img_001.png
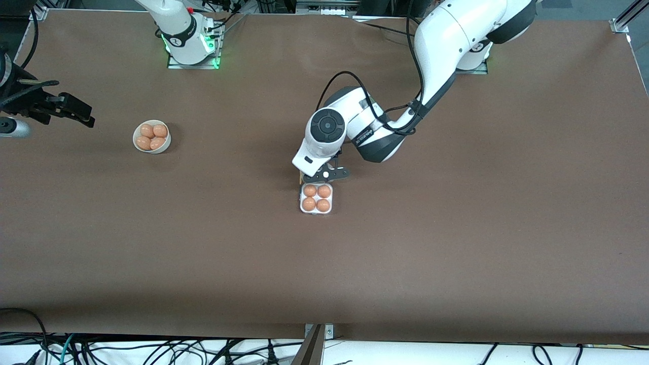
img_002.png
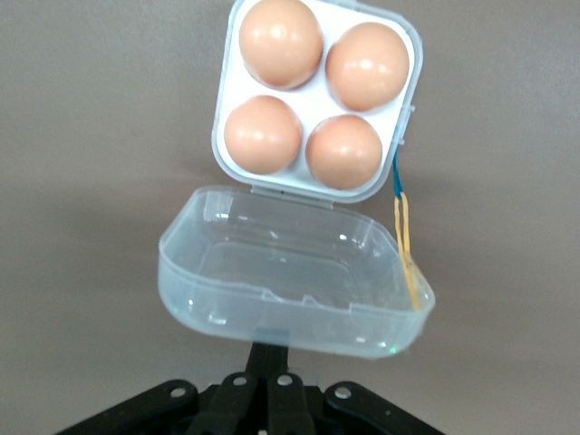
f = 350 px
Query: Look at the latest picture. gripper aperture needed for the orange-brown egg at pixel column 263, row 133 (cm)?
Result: 4.0
